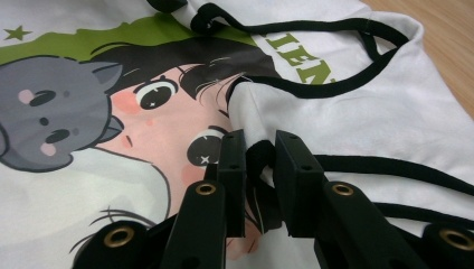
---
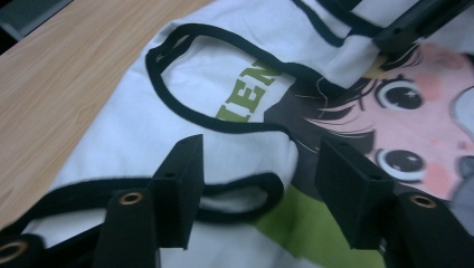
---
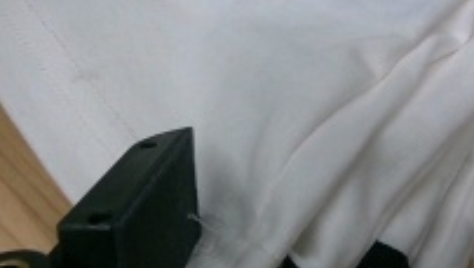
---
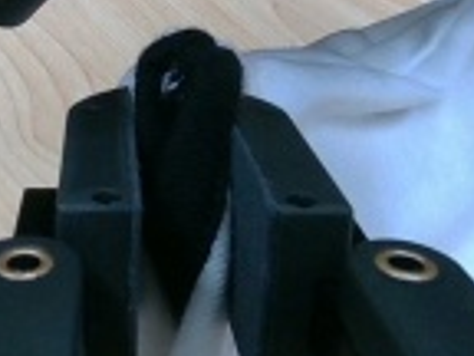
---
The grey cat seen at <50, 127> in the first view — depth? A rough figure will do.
5 inches

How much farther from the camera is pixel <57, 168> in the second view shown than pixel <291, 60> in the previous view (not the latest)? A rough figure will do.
2 inches

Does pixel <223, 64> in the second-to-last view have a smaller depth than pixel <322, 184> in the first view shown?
no

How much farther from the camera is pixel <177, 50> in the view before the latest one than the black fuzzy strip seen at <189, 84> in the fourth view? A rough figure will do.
2 inches

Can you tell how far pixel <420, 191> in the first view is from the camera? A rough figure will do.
4 inches

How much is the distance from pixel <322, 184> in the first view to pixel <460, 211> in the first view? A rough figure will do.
4 inches

